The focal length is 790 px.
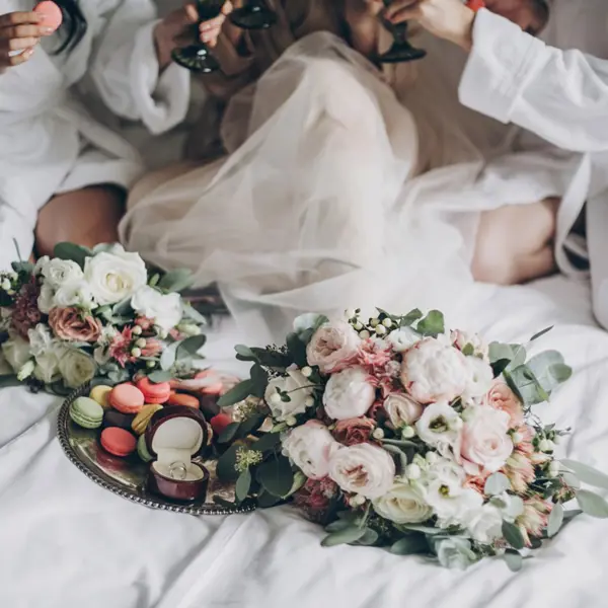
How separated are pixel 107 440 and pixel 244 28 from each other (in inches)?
26.2

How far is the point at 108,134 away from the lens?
1304mm

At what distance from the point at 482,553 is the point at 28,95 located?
92 centimetres

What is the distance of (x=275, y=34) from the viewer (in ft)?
4.27

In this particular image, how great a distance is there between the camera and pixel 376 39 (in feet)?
4.19

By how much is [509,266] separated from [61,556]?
817 mm

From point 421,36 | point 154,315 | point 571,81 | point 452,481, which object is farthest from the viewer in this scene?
point 421,36

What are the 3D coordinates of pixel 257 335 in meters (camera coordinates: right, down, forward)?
(-0.06, 0.04, 1.10)

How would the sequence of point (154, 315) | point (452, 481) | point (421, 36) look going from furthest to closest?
1. point (421, 36)
2. point (154, 315)
3. point (452, 481)

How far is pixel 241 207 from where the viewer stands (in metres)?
1.18

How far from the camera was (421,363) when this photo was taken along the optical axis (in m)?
0.67

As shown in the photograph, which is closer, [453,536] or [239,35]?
[453,536]

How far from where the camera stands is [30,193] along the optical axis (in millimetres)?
1186

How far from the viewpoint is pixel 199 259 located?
1196 millimetres

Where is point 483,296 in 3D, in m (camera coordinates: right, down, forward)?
(0.27, -0.01, 1.17)

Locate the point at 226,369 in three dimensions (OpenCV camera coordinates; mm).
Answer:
(-101, 85, 1028)

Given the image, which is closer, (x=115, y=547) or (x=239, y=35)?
(x=115, y=547)

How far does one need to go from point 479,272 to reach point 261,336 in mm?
373

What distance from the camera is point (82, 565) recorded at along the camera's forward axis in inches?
27.6

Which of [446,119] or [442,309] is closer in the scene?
[442,309]

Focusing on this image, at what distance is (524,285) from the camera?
1.26 metres

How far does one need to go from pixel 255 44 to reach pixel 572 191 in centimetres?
57

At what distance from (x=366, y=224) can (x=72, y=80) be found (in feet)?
1.78
